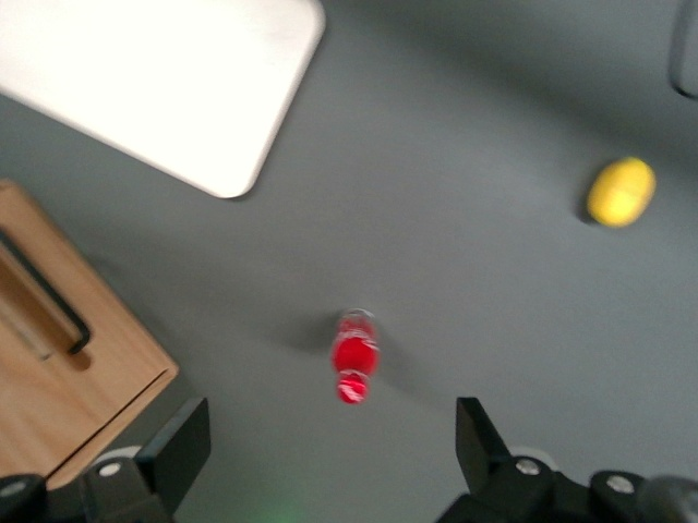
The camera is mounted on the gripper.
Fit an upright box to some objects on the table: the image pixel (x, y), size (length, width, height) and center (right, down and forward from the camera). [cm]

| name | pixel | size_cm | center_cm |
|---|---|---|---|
| red bottle | [356, 352] | [4.9, 3.8, 18.7] | [0.8, 10.0, 49.8] |
| yellow lemon | [621, 193] | [8.6, 5.7, 5.0] | [33.9, -8.7, 52.3] |

